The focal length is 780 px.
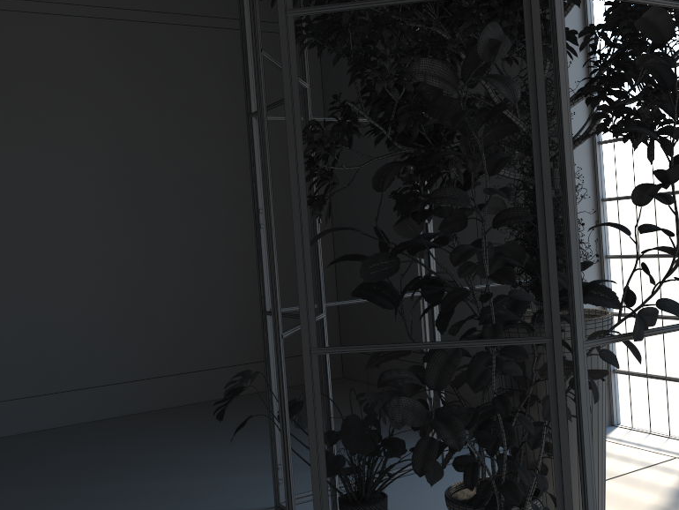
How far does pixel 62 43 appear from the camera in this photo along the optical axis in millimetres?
7321

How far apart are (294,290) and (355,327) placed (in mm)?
762

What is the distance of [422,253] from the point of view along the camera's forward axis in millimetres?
3667

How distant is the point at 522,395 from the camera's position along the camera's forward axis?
11.2ft

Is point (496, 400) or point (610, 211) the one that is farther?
point (610, 211)

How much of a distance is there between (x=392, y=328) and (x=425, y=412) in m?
5.11

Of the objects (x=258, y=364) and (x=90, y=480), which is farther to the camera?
(x=258, y=364)

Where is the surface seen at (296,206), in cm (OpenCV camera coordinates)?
(-14, -16, 254)

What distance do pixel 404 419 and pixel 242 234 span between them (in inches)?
227

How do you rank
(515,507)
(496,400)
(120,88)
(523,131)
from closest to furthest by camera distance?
(496,400) < (515,507) < (523,131) < (120,88)

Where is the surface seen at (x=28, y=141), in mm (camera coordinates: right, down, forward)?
(-2790, -1019, 7171)

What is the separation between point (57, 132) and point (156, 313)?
6.27 feet

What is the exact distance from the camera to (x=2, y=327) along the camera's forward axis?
7.04m

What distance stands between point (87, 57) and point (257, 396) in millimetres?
3647

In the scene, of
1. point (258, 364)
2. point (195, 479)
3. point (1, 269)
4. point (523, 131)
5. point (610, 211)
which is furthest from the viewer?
point (258, 364)

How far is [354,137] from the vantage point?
8063 mm

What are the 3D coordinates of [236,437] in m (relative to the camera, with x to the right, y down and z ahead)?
(-0.82, 1.46, 6.33)

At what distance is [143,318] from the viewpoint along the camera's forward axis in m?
7.63

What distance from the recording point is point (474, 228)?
21.1 ft

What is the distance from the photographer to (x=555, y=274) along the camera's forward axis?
238 centimetres

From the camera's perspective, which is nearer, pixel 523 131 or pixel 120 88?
pixel 523 131

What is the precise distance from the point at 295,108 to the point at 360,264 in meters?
5.65

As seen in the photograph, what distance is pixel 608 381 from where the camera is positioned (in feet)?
18.7
